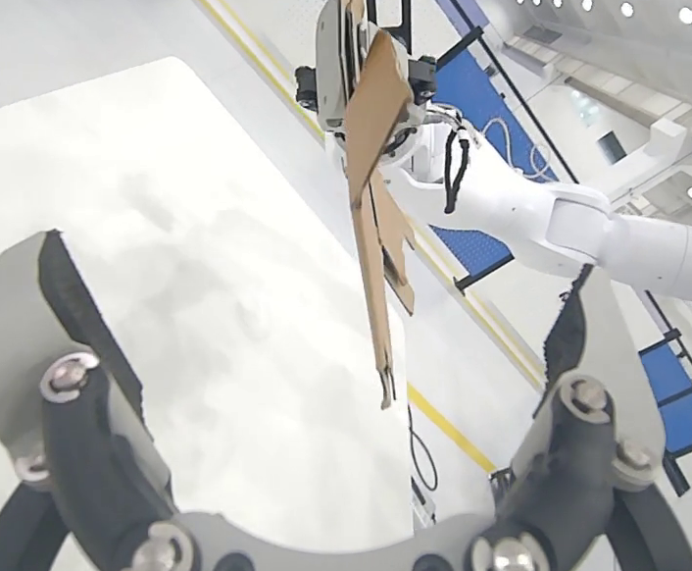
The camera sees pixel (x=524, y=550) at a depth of 0.062m.
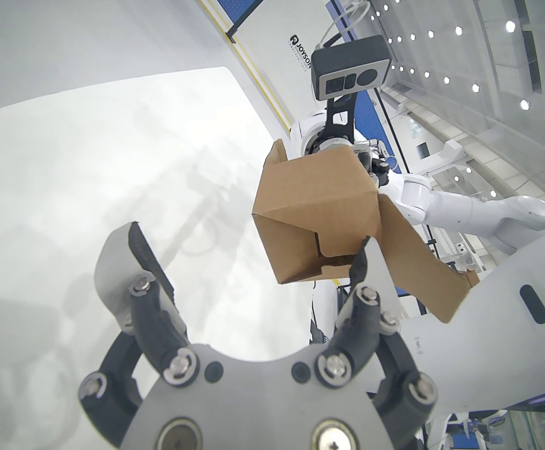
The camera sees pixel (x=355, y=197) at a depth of 0.115m.
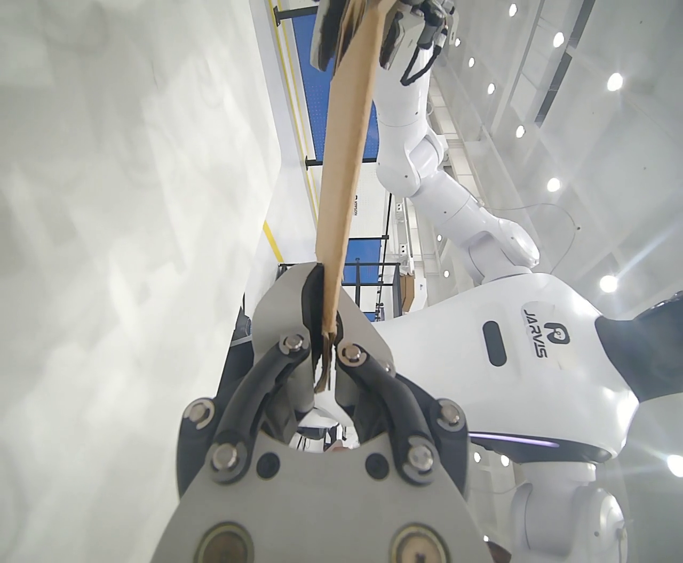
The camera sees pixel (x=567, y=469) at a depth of 0.316m.
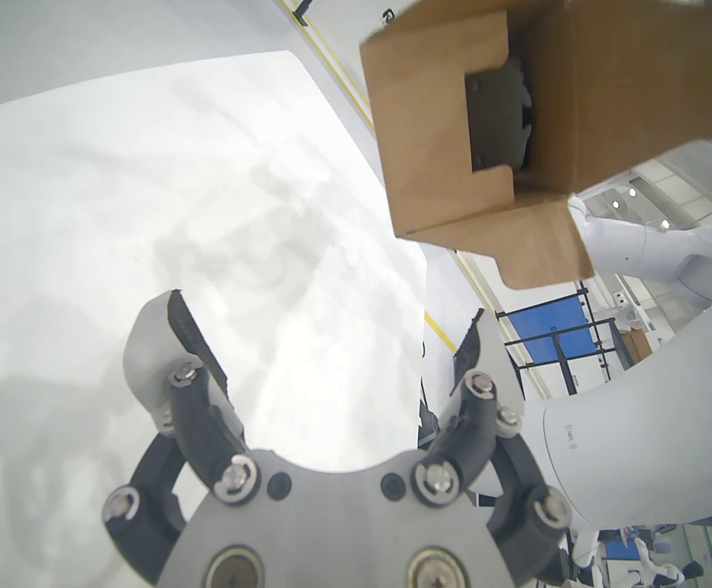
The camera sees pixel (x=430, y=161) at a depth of 0.115m.
